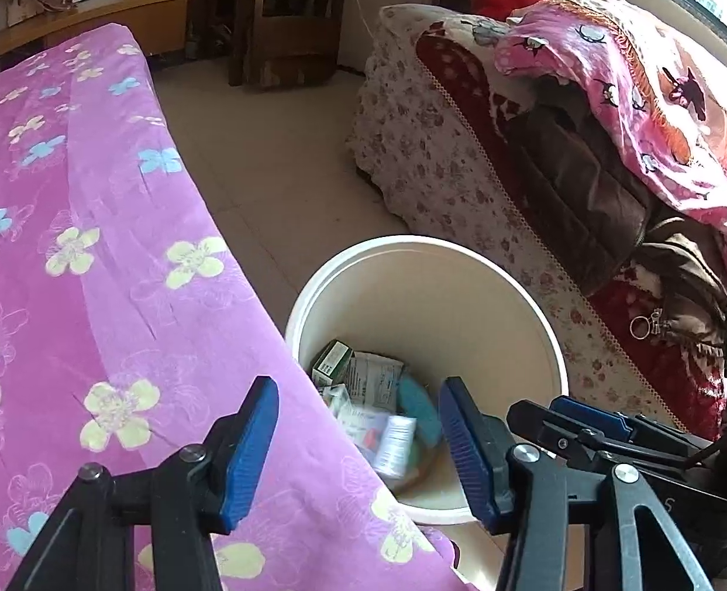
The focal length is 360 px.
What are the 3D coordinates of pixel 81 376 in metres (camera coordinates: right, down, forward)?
(-0.133, 0.039, 0.128)

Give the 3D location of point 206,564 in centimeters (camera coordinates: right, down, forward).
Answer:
(-2.7, 4.6, 4.4)

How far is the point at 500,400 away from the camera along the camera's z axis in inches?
15.19

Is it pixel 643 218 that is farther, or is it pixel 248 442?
pixel 643 218

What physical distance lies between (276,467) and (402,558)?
6.9cm

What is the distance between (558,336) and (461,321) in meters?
0.28

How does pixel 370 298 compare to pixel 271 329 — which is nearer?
pixel 271 329

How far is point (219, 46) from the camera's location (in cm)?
121.7

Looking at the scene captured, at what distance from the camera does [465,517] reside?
0.21 metres

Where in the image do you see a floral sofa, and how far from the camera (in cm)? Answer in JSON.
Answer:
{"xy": [445, 155], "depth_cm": 64.4}

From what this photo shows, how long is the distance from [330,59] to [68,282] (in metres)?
1.37

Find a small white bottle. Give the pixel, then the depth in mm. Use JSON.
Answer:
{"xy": [397, 441], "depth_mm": 435}

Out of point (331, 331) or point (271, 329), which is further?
point (331, 331)

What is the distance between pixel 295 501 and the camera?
5.09 inches

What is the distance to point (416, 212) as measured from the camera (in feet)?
2.65

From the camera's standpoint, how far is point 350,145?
91.7 centimetres

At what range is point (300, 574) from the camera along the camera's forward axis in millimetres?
111

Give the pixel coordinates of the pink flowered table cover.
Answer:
(35, 272)

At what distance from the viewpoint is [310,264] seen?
2.478 ft

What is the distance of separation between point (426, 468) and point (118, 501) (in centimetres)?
44.4
